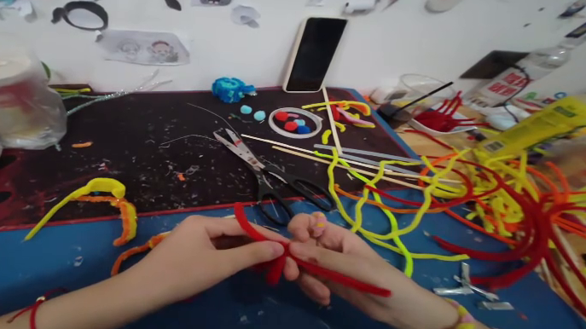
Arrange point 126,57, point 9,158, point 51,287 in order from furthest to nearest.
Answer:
1. point 126,57
2. point 9,158
3. point 51,287

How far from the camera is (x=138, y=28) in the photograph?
32.8 cm

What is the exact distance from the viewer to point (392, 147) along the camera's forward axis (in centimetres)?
51.2

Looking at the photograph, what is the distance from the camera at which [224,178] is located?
13.46 inches

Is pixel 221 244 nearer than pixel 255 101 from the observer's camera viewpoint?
Yes

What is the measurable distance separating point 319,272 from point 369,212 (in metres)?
0.19

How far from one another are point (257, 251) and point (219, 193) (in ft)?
0.45

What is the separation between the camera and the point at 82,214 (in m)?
0.24

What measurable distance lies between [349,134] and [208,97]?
25.5cm

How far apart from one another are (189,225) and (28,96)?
0.23 meters

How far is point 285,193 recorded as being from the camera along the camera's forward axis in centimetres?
36.0

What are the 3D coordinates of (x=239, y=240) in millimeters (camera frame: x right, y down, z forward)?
(-48, 89, 243)

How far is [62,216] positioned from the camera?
0.23 meters

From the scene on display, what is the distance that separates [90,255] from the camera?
0.23 meters

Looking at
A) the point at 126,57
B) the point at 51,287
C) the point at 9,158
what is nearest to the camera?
the point at 51,287

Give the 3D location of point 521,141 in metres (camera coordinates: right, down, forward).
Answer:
(0.402, -0.063, 0.638)

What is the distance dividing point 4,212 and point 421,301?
1.263 ft

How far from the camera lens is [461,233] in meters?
0.43

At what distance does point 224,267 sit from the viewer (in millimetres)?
186

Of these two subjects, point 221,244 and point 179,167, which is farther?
point 179,167

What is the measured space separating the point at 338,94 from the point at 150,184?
17.50 inches

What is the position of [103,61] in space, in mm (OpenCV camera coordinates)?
(-301, -221, 357)

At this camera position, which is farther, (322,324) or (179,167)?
(179,167)
